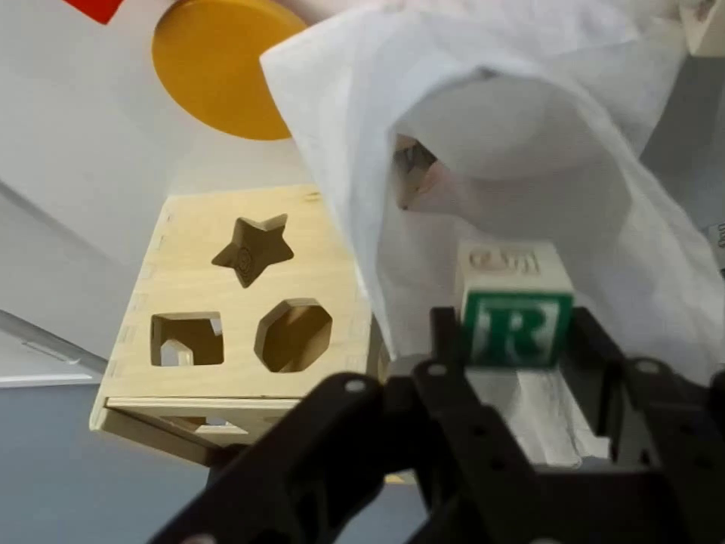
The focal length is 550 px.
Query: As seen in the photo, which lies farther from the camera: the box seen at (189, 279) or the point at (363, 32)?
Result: box seen at (189, 279)
